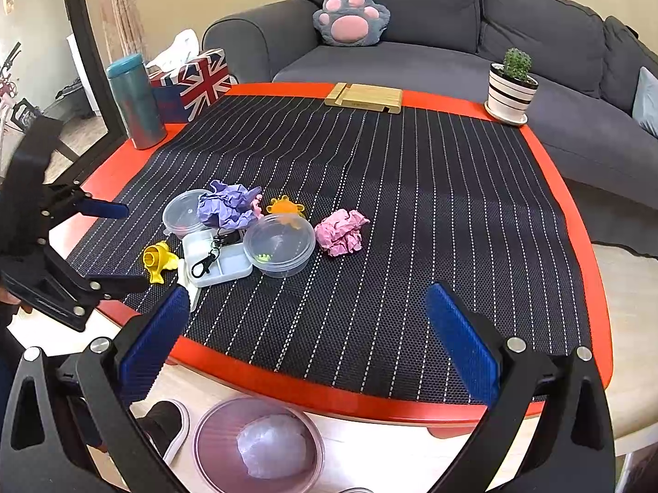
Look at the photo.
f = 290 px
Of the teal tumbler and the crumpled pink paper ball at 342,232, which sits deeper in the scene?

the teal tumbler

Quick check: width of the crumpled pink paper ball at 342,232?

0.039 m

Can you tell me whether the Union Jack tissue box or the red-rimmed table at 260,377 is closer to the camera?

the red-rimmed table

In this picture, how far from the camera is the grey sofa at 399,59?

0.759 m

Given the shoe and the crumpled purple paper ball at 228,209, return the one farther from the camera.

the shoe

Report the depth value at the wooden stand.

0.444 m

